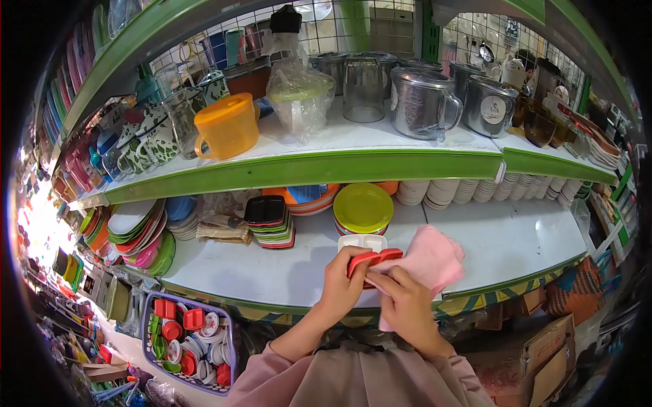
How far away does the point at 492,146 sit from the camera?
23.9 centimetres

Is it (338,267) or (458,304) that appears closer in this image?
(338,267)

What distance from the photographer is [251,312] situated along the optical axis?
559mm

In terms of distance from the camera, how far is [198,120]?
0.217 m

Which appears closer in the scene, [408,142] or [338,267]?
[408,142]

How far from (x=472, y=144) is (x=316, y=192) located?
1.543 feet

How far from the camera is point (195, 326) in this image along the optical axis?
51.2 cm

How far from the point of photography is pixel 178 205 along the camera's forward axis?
50.0 centimetres

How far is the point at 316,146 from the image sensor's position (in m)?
0.256

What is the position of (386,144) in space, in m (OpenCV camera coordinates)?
(0.065, -0.076, 0.247)

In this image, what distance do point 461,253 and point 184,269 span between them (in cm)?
79.1

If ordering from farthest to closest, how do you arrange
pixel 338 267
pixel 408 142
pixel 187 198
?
1. pixel 187 198
2. pixel 338 267
3. pixel 408 142

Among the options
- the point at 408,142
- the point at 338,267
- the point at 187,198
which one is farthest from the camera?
the point at 187,198

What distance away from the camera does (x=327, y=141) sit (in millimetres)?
261

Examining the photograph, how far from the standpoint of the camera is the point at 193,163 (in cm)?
27.3

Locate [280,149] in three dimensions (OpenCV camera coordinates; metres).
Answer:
(-0.069, -0.073, 0.259)

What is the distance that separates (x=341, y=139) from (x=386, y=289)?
0.699 feet

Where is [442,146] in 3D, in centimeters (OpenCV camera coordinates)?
(14.1, -7.6, 23.9)

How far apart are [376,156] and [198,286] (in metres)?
0.628

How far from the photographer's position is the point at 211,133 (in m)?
0.230

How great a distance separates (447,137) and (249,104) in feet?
0.899

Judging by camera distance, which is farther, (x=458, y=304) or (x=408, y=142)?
(x=458, y=304)

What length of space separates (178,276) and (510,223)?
3.827ft
